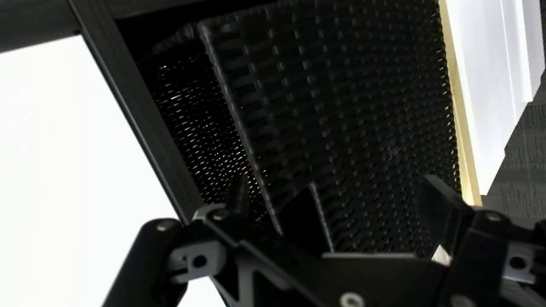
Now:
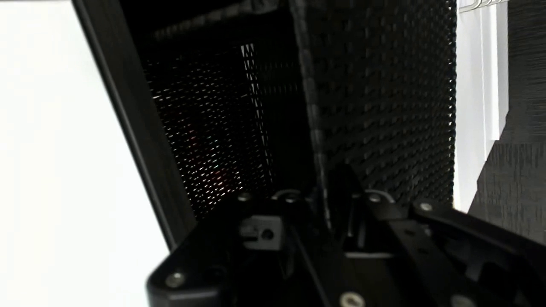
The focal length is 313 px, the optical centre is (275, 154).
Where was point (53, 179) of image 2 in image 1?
[86, 177]
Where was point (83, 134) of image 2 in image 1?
[104, 140]
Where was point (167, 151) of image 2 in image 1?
[173, 147]
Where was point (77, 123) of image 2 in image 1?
[99, 133]
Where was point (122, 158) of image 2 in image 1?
[137, 156]
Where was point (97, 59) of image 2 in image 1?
[108, 80]
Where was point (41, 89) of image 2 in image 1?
[69, 110]
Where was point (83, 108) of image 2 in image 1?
[102, 120]
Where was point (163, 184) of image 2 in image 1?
[171, 174]
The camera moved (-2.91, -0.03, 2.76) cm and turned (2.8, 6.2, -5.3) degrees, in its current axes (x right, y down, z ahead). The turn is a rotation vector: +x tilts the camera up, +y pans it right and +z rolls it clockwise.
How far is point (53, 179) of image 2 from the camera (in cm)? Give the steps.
Same point in image 1: (86, 177)
Lens distortion: small
With the camera's turn undone = (86, 177) rotated by (-2.8, -6.2, 5.3) degrees = (33, 174)
Disparity in x = 33 - 53 = -20 px
Pixels from centre = 33 - 275 = -242 px
Depth = (focal length * move right - pixels from centre * move ahead) / disparity = (313 * (-2.91) - (-242) * 2.76) / (-20) = (-910.83 - (-667.92)) / (-20) = -242.91 / (-20) = 12.1 cm
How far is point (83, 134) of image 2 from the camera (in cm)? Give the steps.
Same point in image 1: (104, 140)
Lens distortion: small
With the camera's turn undone = (104, 140) rotated by (-2.8, -6.2, 5.3) degrees = (59, 136)
Disparity in x = 59 - 83 = -24 px
Pixels from centre = 59 - 275 = -216 px
Depth = (focal length * move right - pixels from centre * move ahead) / disparity = (313 * (-2.91) - (-216) * 2.76) / (-24) = (-910.83 - (-596.16)) / (-24) = -314.67 / (-24) = 13.1 cm
